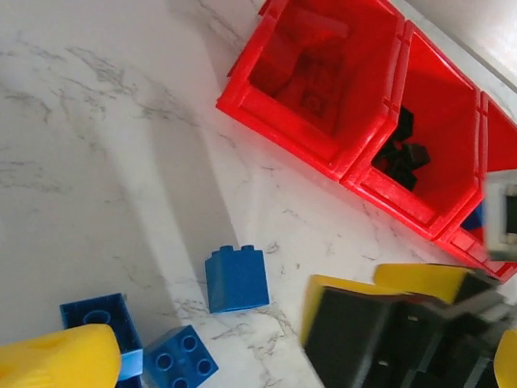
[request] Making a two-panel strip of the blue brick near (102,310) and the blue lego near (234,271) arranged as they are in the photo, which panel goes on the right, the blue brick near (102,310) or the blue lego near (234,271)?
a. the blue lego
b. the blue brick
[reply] a
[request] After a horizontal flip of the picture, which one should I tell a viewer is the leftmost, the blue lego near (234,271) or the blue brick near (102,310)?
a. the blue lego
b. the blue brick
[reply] a
